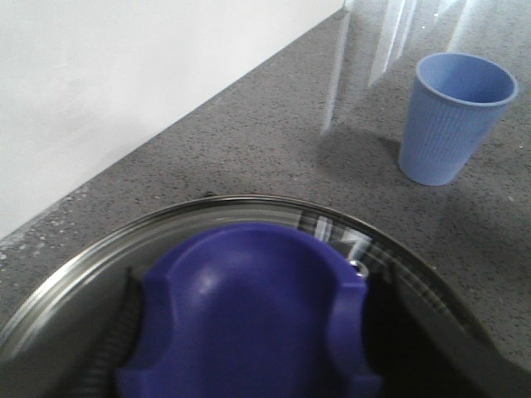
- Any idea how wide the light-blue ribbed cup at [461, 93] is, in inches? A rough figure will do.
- 3 inches
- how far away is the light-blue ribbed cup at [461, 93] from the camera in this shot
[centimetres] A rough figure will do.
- 38 centimetres
